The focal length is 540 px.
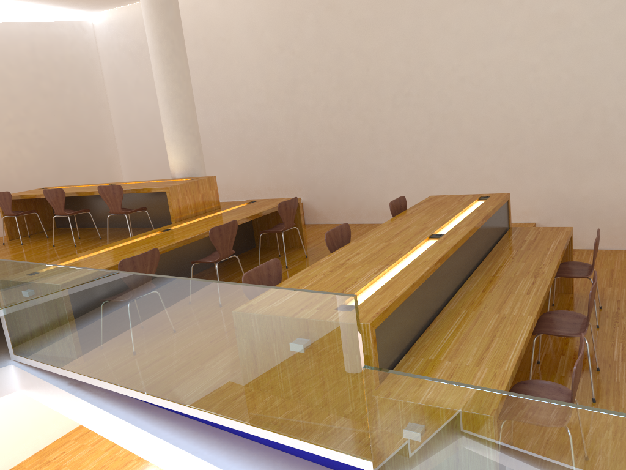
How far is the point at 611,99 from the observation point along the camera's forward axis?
5652mm

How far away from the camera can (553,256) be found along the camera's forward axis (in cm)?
402

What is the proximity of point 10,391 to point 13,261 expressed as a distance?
1074 millimetres

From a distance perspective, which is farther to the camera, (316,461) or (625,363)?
(625,363)

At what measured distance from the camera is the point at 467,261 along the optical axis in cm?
380

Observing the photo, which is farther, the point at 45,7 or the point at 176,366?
the point at 45,7

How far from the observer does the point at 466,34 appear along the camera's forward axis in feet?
20.3

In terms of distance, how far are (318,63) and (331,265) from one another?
459cm

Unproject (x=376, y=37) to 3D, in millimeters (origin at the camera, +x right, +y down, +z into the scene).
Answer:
(793, -2453, 6726)

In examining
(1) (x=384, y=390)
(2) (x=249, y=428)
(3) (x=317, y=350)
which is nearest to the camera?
(1) (x=384, y=390)

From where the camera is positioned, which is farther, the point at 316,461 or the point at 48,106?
the point at 48,106

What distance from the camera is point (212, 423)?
332cm

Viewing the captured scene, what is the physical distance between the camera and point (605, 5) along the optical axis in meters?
5.48

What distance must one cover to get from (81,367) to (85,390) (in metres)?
0.22

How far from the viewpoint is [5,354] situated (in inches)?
171

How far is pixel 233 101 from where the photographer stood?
8.04 meters

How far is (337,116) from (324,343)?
17.4ft

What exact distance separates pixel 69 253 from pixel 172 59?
2489 millimetres

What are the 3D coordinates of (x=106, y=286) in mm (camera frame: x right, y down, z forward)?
(-1241, 310, 3251)

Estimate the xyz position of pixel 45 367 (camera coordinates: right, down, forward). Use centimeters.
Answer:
(-195, 96, 395)

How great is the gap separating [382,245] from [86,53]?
24.4 ft

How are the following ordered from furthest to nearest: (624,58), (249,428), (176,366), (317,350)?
1. (624,58)
2. (176,366)
3. (249,428)
4. (317,350)

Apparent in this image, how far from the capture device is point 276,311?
2.50 m
